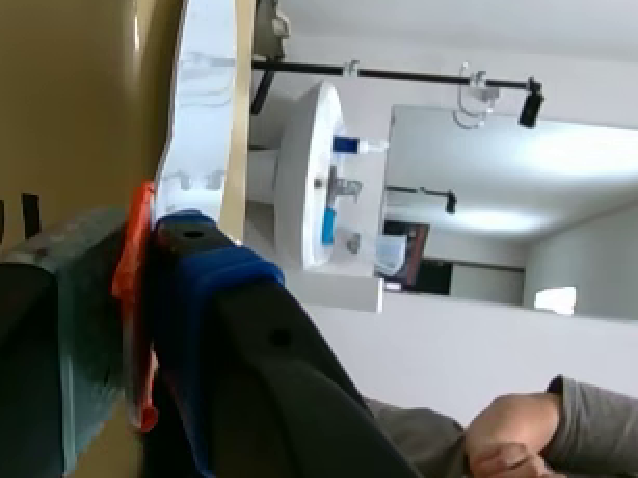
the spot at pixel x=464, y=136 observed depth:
2.69 metres
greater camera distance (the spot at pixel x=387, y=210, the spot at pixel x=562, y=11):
the spot at pixel x=387, y=210
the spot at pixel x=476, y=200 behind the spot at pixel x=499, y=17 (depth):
0.38 metres
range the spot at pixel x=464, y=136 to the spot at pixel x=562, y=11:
0.54 metres
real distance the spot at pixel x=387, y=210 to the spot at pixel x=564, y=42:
0.74 metres
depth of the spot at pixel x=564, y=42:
2.46 metres
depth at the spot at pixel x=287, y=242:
2.34 metres
